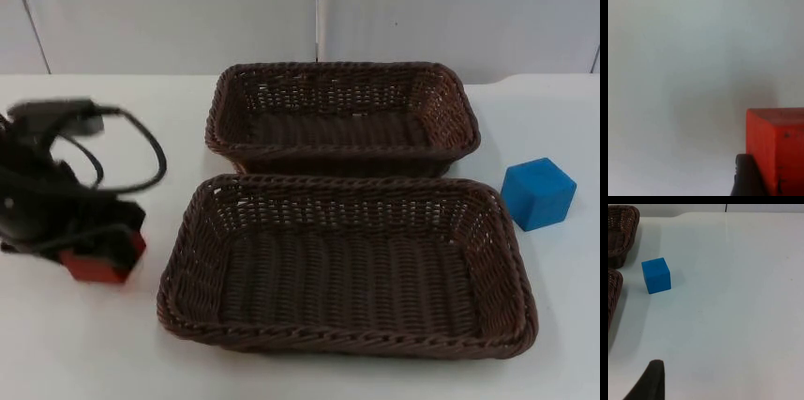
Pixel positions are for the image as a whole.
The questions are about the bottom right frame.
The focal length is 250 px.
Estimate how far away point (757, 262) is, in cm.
57.6
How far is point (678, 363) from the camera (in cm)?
42.0
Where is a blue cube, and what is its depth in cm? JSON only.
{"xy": [655, 275], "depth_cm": 49.1}
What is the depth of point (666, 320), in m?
0.479
